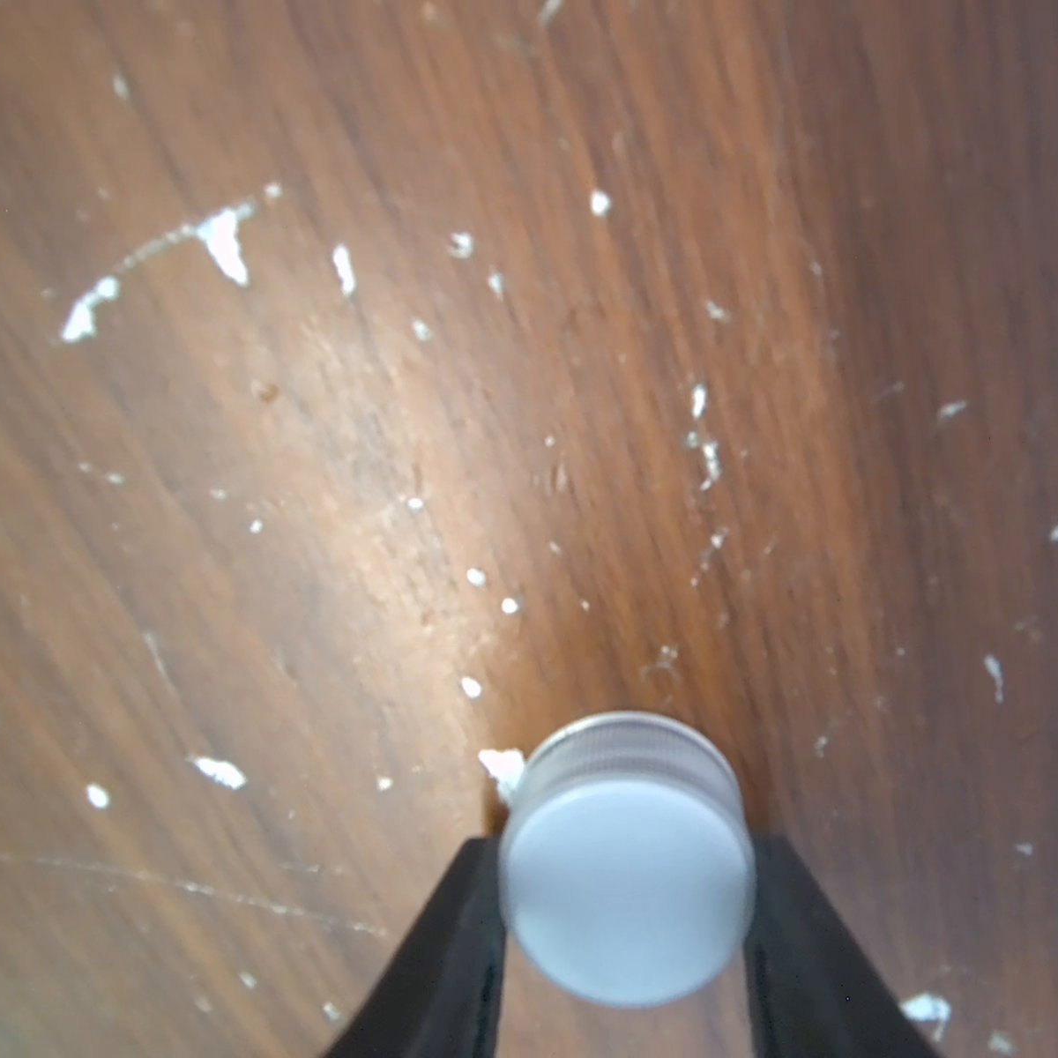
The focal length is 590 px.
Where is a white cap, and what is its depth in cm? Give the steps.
Pixel: (626, 846)
Opposite edges: (500, 860), (754, 860)
Size in pixels = 754 - 500 = 254 px
True size ~ 3.3 cm
Distance = focal length * true size / size in pixels = 590 * 3.3 / 254 = 7.7 cm
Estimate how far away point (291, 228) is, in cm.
7.5
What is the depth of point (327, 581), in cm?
8.7
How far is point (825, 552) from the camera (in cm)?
8.6
